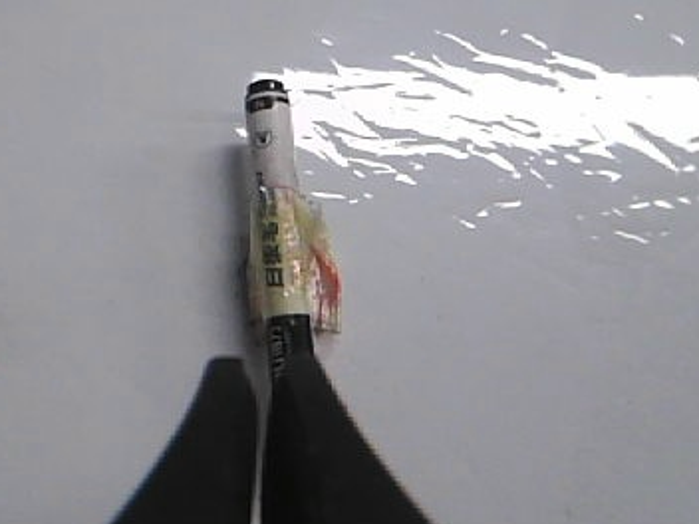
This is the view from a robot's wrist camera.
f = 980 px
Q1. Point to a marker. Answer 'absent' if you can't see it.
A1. column 280, row 219

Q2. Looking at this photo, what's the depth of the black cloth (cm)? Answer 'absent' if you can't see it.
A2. absent

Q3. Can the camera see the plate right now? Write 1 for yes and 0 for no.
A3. 0

